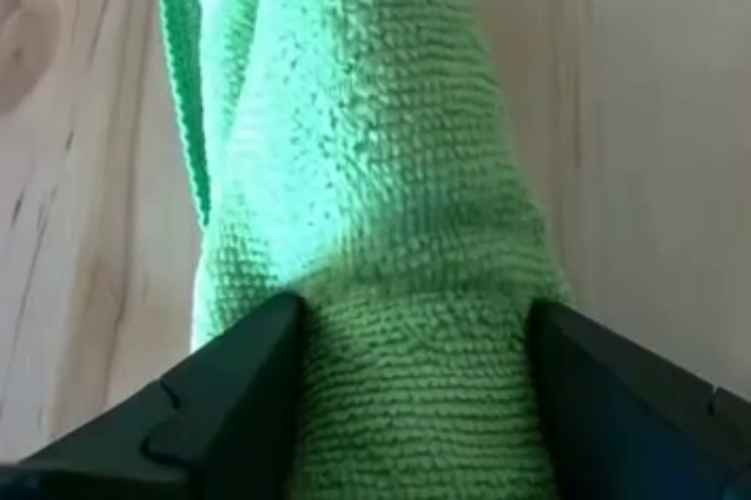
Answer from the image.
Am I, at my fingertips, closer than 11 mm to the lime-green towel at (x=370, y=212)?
no
